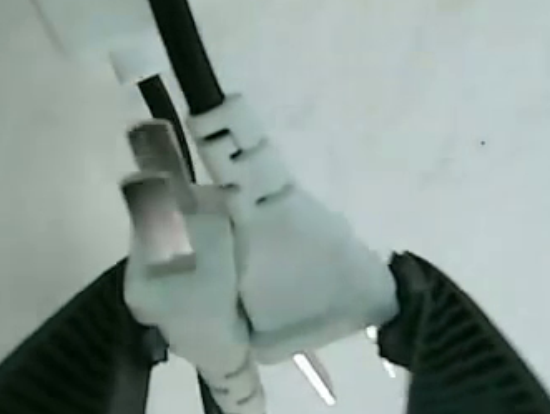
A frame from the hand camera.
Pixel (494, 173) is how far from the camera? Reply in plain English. 201 mm from the camera.
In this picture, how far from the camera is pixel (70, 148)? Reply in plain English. The depth is 201 mm.
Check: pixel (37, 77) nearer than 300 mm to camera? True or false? True
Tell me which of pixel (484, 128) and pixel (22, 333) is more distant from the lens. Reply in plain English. My answer is pixel (22, 333).
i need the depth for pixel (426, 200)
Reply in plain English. About 206 mm.
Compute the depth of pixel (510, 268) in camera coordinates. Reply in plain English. It's about 218 mm away.
